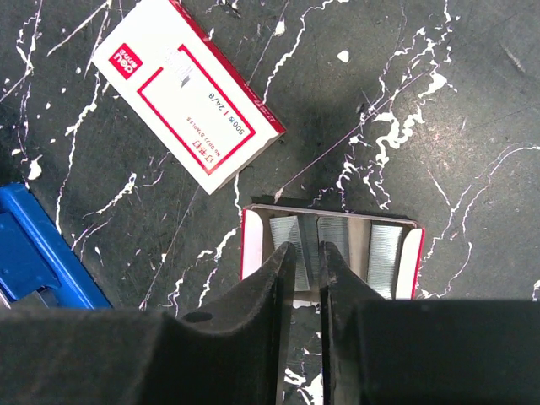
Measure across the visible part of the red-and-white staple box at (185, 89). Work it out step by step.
True size ~ 4.1 cm
Edges: (147, 124), (224, 56)
Size in the image = sqrt((224 - 147)**2 + (124 - 56)**2) = 103 px
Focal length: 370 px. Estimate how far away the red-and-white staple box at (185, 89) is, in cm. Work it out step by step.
Depth = focal length * true size / size in the image = 370 * 4.1 / 103 = 14.7 cm
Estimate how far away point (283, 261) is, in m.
0.119
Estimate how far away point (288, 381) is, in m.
0.179
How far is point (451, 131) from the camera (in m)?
0.143
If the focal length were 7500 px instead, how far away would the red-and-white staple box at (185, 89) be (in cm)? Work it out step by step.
Depth = focal length * true size / size in the image = 7500 * 4.1 / 103 = 298.5 cm
